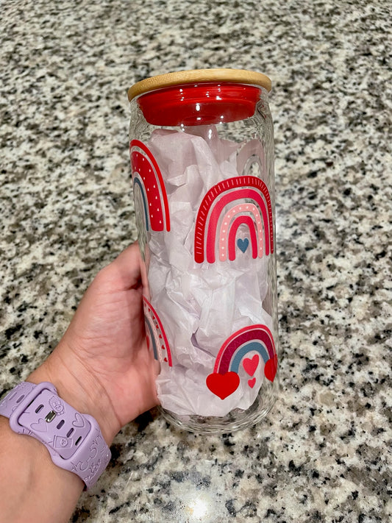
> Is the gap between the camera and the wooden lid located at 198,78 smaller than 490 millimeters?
yes
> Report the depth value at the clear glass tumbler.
~309 millimeters
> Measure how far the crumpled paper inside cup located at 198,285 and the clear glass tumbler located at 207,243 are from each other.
~20 millimeters
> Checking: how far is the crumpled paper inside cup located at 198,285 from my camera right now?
~313 millimeters
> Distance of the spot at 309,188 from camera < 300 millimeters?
no
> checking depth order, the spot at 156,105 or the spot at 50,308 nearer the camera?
the spot at 156,105
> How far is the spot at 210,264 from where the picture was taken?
~312 millimeters
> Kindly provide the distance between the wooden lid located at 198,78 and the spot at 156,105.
~28 millimeters
